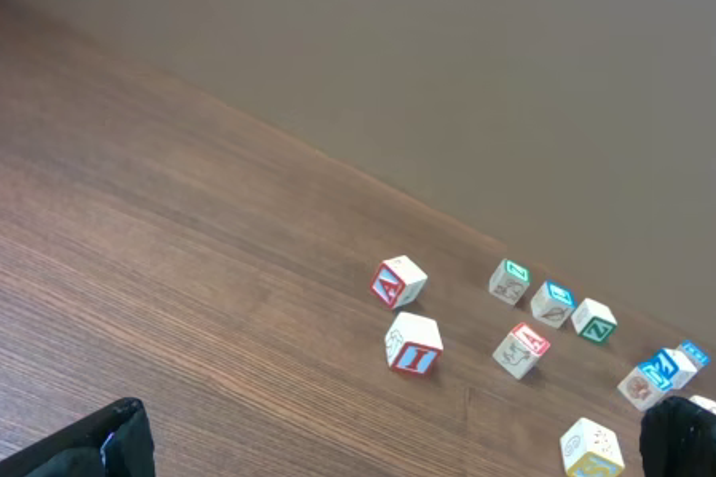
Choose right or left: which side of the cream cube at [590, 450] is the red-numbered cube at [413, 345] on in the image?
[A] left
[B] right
[A]
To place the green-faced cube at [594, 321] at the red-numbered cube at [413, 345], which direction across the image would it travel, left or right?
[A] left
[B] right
[A]
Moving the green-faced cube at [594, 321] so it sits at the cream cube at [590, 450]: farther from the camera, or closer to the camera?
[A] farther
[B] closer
[B]
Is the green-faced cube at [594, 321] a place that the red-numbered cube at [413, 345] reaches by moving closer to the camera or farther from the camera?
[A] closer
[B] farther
[B]
